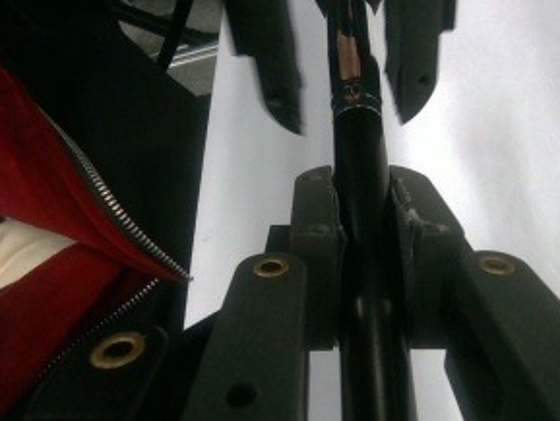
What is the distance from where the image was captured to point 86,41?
294 mm

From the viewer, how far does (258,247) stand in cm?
19.3

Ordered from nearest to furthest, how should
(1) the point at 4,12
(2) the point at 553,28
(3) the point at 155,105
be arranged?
(2) the point at 553,28 < (3) the point at 155,105 < (1) the point at 4,12

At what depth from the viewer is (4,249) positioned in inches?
8.37

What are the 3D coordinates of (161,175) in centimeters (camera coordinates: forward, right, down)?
(22.4, -5.9, -1.8)

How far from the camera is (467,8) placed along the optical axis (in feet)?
0.690

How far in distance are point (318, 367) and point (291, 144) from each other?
0.107 metres

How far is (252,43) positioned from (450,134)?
0.125 metres

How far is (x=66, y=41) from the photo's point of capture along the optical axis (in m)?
0.293

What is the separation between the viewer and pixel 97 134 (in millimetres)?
225

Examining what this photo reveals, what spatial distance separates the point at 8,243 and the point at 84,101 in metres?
0.084

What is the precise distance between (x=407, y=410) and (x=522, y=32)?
19.5 centimetres

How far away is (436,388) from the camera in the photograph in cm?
14.1

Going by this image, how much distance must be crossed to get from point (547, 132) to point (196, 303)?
0.552 feet

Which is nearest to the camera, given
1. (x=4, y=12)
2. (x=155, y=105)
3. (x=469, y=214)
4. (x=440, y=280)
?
(x=440, y=280)

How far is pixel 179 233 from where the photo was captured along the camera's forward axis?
21.6cm

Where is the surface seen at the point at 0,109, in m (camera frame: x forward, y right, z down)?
(0.194, -0.118, -0.043)

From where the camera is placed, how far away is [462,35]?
204mm

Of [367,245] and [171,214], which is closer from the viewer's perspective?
[367,245]

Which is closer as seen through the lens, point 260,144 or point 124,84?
point 260,144

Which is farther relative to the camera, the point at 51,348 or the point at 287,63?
the point at 51,348

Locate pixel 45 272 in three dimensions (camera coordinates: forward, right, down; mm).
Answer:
(186, -96, 26)

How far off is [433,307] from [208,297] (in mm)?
130
